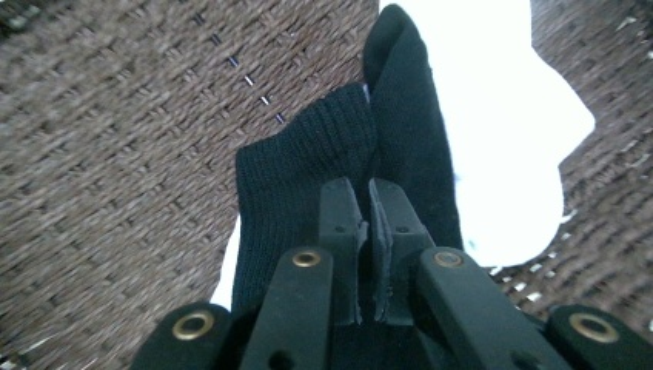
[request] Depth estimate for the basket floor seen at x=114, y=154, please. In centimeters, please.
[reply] around 16.8 cm
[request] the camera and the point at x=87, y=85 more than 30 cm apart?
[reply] no
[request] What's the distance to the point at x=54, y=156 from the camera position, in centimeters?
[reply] around 16.6 cm
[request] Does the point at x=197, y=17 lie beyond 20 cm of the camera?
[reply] no
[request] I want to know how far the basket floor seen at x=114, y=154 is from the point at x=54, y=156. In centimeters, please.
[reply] around 2.9 cm
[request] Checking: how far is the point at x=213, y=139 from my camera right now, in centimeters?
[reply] around 17.2 cm
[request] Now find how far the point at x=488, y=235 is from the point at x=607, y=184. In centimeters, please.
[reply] around 8.7 cm
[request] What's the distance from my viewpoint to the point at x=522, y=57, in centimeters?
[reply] around 17.0 cm
